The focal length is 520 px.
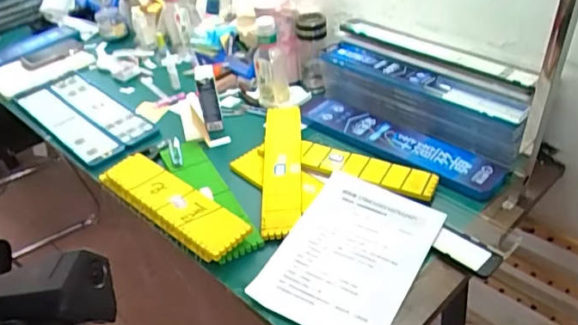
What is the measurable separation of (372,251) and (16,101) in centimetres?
98.2

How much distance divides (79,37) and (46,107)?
0.983ft

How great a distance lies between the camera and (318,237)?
2.820 ft

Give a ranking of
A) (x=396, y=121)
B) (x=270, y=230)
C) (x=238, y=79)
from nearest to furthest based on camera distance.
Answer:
(x=270, y=230) → (x=396, y=121) → (x=238, y=79)

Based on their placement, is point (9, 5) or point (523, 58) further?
point (9, 5)

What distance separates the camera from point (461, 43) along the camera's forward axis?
1000 millimetres

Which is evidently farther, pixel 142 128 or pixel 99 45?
pixel 99 45

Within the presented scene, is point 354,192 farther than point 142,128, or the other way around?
point 142,128

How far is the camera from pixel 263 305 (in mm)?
772

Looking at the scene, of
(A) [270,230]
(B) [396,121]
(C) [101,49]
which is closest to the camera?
(A) [270,230]

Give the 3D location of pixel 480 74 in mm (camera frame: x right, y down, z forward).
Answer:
(364, -167, 991)

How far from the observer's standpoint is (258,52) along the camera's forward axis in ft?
3.837

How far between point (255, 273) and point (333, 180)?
0.799 feet

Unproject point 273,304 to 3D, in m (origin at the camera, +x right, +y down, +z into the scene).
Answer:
(-0.023, 0.215, 0.773)

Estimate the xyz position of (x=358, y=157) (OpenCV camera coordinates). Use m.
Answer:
(0.136, -0.009, 1.016)

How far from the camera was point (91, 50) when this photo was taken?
1.465m

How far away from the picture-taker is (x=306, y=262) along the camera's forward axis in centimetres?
82.2

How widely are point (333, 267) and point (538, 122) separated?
407mm

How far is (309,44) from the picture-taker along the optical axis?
122.7 centimetres

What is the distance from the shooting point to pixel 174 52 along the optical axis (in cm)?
143.0

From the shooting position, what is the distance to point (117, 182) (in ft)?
3.283

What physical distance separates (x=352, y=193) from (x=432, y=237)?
0.527 ft

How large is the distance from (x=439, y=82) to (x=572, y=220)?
37.9 centimetres
